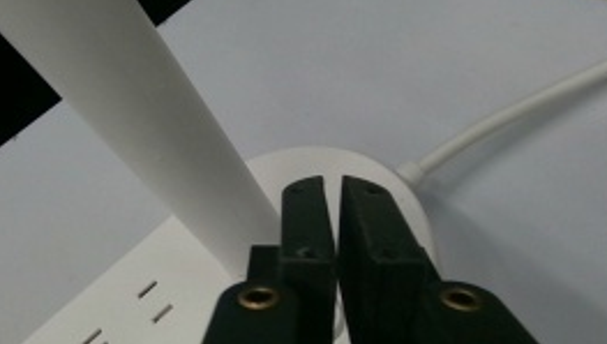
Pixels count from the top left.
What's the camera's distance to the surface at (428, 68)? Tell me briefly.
Approximately 23.8 centimetres.
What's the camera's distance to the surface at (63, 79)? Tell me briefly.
Approximately 8.7 centimetres.
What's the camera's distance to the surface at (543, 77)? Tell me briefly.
Approximately 21.2 centimetres.
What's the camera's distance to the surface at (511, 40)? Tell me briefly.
Approximately 23.1 centimetres.
